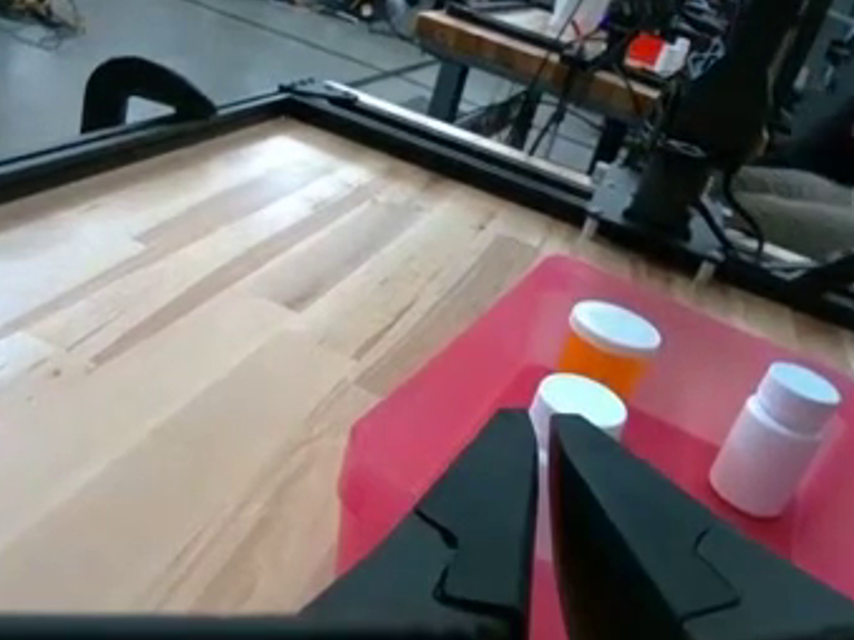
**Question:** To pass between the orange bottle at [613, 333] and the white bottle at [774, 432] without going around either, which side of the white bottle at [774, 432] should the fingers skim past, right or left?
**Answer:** left

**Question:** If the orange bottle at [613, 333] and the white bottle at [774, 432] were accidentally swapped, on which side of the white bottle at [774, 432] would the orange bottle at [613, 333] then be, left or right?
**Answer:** right

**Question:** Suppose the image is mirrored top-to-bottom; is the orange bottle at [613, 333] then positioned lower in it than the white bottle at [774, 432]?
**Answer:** yes

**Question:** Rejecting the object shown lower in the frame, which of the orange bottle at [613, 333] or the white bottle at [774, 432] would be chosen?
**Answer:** the orange bottle

